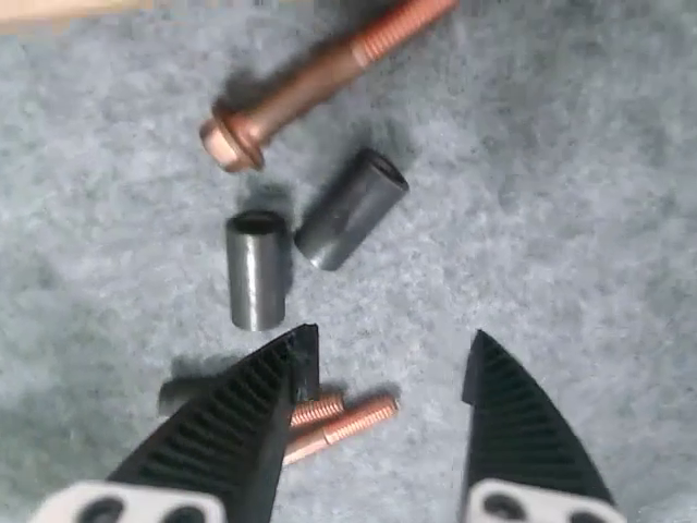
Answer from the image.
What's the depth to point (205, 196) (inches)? About 6.0 in from the camera.
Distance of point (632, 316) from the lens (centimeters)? Somewhere near 17.6 cm.
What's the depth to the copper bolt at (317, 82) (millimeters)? 128 mm, roughly.
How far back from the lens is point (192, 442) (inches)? It's about 3.5 in away.
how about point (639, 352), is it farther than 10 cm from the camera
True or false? true
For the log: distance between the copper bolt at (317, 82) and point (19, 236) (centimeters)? About 10.8 cm.
